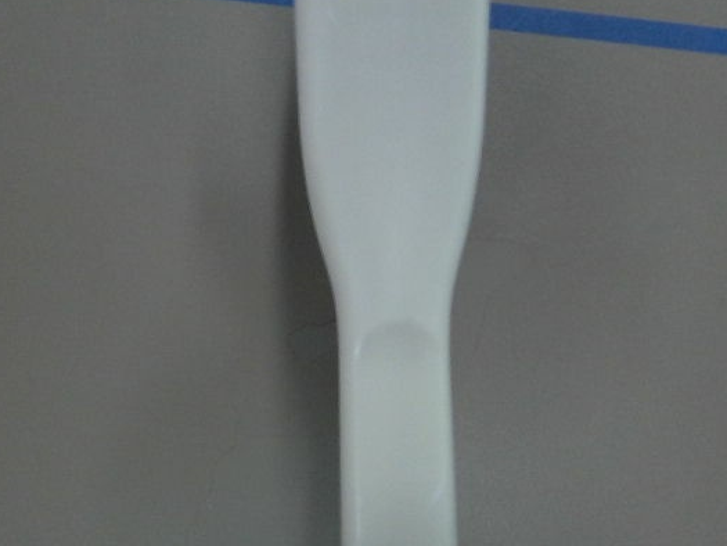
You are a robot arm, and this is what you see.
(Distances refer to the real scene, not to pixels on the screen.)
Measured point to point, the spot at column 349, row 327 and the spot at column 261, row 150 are 149 mm apart.
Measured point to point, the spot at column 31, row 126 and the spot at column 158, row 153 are 57 mm apart.
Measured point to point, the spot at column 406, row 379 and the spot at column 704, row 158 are 194 mm apart.
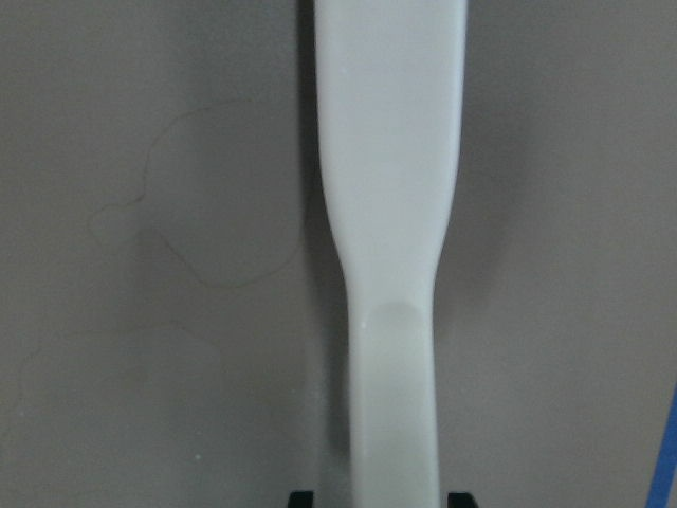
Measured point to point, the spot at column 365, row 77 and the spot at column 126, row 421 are 162 mm apart.
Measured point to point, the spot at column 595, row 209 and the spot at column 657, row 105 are 45 mm apart.
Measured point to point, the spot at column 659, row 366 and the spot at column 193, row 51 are 227 mm apart.
